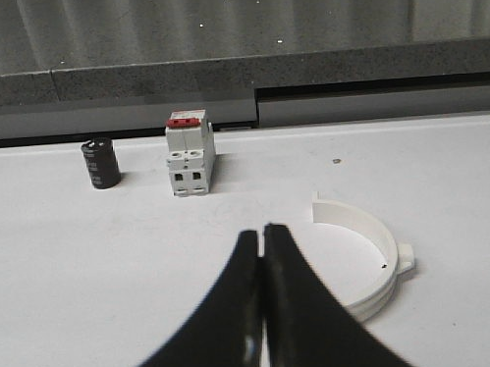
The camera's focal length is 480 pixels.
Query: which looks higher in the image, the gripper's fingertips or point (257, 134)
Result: Point (257, 134) is higher in the image.
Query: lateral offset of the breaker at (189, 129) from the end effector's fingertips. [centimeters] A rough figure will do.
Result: Estimate: 7 cm left.
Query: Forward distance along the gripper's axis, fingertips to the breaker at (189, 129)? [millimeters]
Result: The breaker at (189, 129): 335 mm.
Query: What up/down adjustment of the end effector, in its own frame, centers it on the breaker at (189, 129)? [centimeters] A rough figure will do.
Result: It's 9 cm down.
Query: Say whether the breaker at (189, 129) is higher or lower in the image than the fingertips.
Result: The breaker at (189, 129) is higher in the image.
